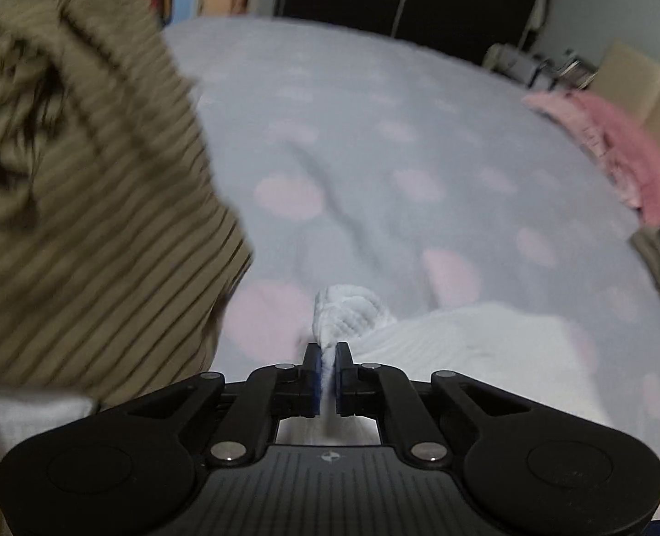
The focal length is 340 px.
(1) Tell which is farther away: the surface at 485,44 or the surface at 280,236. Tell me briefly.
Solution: The surface at 485,44 is deeper.
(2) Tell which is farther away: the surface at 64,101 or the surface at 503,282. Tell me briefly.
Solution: The surface at 503,282 is deeper.
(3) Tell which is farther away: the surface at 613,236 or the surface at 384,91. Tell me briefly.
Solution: The surface at 384,91 is deeper.
